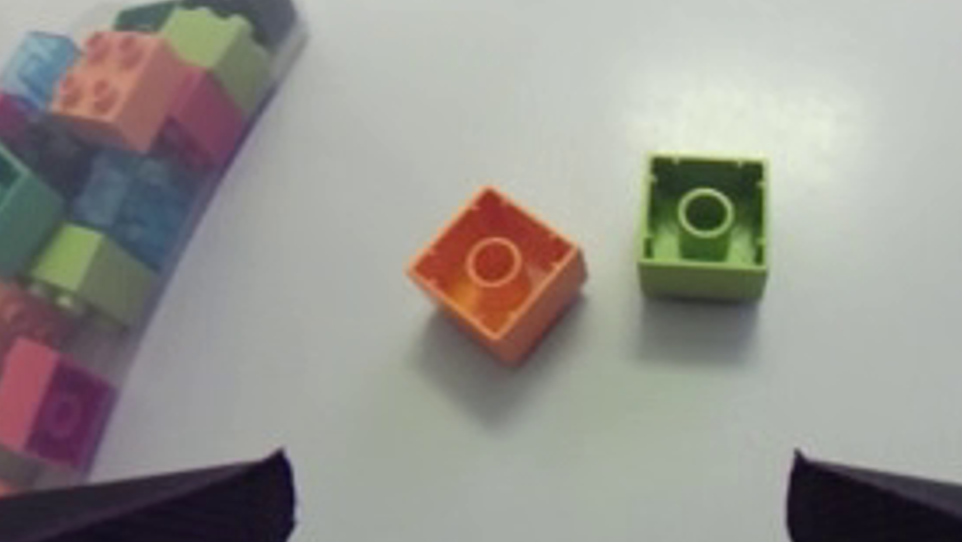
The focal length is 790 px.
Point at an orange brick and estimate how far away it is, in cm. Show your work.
Position in the image: (494, 271)
Endpoints: (444, 226), (557, 320)
Apparent span = √((557 − 444)² + (320 − 226)²) = 147 px
Actual span ≈ 3.7 cm
Distance from the camera = focal length × actual span ÷ apparent span = 790 × 3.7 ÷ 147 = 19.9 cm
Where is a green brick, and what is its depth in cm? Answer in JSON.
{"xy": [708, 229], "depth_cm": 20.4}
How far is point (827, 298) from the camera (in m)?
0.199
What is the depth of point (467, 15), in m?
0.262
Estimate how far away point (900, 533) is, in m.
0.076
